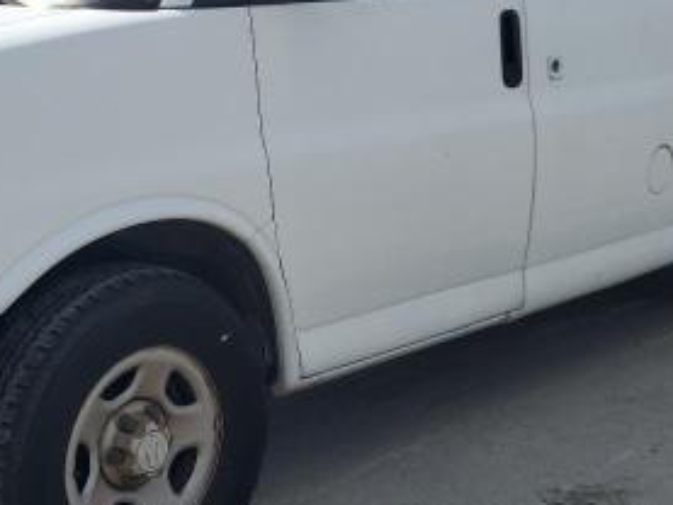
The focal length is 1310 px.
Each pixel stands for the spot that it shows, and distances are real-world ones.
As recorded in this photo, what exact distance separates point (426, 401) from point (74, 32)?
2432 millimetres

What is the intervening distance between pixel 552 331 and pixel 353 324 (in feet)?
7.69

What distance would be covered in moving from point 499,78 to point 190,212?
4.34ft

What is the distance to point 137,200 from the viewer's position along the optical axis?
10.1ft

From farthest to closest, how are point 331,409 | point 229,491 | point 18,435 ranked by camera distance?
point 331,409 > point 229,491 > point 18,435

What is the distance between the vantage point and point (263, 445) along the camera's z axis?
3.53 metres

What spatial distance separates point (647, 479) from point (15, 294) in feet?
7.40

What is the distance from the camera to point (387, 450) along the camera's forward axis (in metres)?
4.46

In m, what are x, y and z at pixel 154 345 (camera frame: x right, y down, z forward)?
(-0.43, 0.22, 3.14)

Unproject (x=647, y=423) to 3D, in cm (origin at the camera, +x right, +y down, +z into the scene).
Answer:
(107, 59, 480)

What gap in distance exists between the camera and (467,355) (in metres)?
5.53

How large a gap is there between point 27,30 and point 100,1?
278mm

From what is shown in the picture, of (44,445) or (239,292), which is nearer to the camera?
(44,445)

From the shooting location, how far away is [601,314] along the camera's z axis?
6.27 meters

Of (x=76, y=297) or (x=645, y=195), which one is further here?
(x=645, y=195)

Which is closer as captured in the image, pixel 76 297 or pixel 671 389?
pixel 76 297

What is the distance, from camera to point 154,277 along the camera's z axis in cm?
313

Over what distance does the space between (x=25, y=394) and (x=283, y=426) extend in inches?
74.9

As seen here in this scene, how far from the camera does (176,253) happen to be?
11.2 ft

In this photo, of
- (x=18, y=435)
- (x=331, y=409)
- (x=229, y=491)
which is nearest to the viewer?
(x=18, y=435)

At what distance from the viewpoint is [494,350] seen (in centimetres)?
562

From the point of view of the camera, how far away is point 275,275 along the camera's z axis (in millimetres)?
3487

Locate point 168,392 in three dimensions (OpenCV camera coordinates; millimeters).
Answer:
(-422, 350, 3324)
